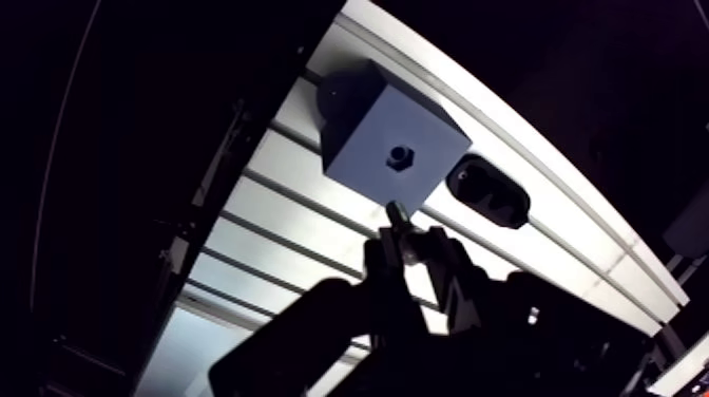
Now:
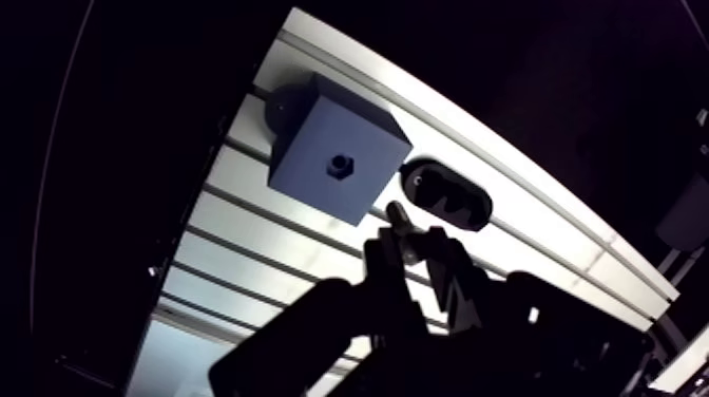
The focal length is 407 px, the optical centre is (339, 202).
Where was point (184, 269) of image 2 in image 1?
[214, 256]
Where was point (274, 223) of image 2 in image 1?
[314, 211]
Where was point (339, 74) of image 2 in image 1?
[394, 63]
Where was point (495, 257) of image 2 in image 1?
[526, 255]
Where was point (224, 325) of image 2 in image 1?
[245, 313]
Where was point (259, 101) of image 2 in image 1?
[310, 85]
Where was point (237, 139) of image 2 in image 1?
[284, 124]
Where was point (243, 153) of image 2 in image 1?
[287, 138]
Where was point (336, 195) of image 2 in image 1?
[392, 187]
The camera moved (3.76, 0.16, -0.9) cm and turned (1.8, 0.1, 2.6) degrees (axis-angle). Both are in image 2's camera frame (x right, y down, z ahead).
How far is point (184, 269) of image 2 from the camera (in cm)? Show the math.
In image 1: (214, 256)
Lens distortion: too large to triangulate
Depth ≈ 39.9 cm
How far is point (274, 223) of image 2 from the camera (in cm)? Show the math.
In image 1: (314, 211)
Lens distortion: small
With the camera's turn undone = (314, 211) rotated by (-1.8, -0.1, -2.6) degrees = (314, 225)
Shift in x = 314 - 274 = 40 px
Pixels from centre = 314 - 339 = -25 px
Depth = (focal length × move right - pixels from centre × move ahead) / shift = (407 × 3.76 - (-25) × (-0.9)) / 40 = (1530.32 - 22.5) / 40 = 1507.82 / 40 = 37.7 cm
